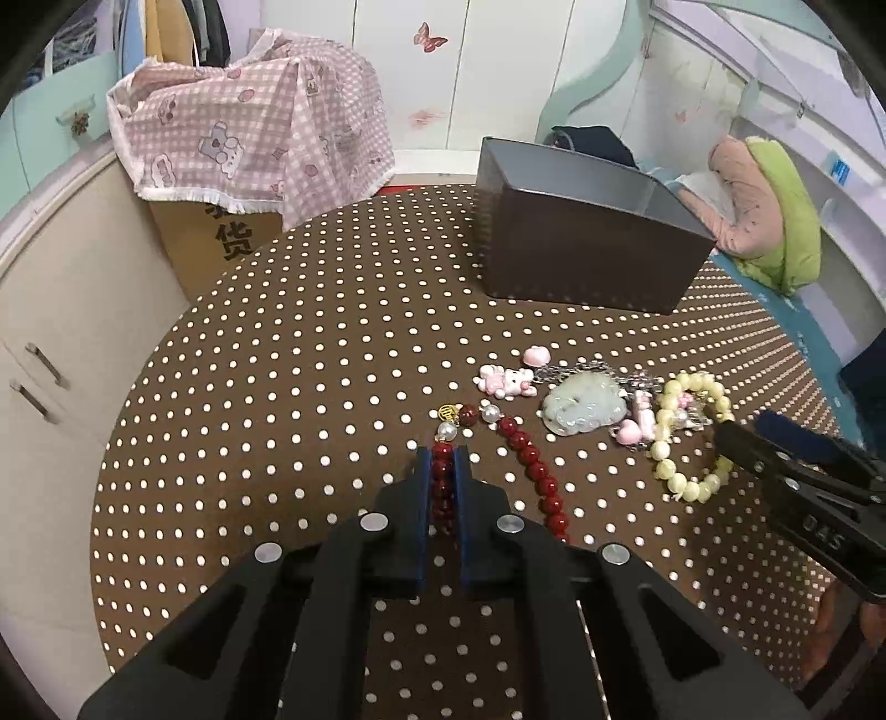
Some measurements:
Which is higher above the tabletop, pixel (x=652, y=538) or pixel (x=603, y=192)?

pixel (x=603, y=192)

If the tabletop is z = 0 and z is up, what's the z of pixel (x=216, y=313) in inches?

0.0 inches

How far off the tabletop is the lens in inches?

5.1 inches

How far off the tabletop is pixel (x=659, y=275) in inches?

1.3 inches

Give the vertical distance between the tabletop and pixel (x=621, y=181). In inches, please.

2.2 inches

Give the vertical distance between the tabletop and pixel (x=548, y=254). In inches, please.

1.3 inches

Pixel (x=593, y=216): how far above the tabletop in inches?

2.4 inches

